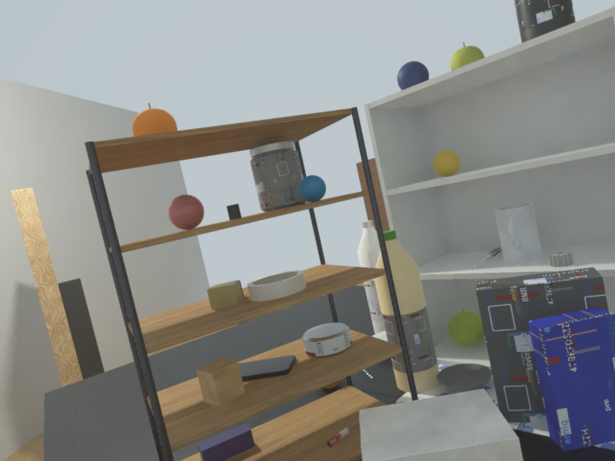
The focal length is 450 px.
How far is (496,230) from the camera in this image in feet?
3.35

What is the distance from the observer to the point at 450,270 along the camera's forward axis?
37.02 inches

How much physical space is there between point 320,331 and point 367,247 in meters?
0.46

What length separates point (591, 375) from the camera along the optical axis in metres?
0.60

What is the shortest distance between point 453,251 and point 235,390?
2.170 feet

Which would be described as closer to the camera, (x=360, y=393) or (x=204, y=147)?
(x=204, y=147)

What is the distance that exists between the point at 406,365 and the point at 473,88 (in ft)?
2.04

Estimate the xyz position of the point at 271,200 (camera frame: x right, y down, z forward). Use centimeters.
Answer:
(-6.0, -5.1, 76.4)

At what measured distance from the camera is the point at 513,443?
53.9cm

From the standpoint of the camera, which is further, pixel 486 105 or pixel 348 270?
pixel 486 105

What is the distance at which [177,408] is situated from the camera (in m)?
0.69

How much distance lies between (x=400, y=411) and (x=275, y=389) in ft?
0.61

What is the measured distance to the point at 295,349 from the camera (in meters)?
0.84

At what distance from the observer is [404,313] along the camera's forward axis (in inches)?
33.69

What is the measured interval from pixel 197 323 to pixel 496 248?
2.226ft

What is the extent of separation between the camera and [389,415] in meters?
0.66

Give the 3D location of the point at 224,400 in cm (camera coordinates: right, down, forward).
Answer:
(-12.2, 25.1, 66.9)

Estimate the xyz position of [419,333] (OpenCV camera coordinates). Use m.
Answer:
(0.212, 0.196, 0.860)

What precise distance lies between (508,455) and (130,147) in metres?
0.60

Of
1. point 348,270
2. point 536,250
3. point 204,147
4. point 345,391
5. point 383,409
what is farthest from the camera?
point 345,391

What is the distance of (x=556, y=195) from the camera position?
917mm

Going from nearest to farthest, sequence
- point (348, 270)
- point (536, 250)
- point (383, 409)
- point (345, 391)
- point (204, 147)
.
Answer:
1. point (383, 409)
2. point (204, 147)
3. point (348, 270)
4. point (536, 250)
5. point (345, 391)

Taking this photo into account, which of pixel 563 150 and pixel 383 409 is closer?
pixel 383 409
